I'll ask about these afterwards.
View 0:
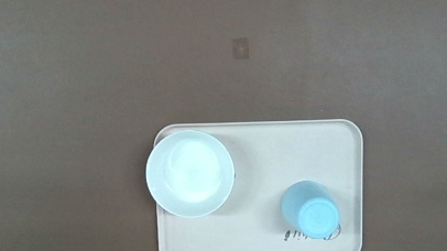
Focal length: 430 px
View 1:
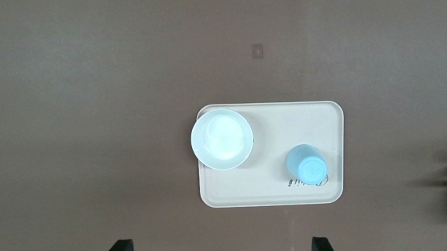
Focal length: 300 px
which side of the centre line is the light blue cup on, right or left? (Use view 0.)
Right

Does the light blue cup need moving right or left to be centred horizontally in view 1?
Left

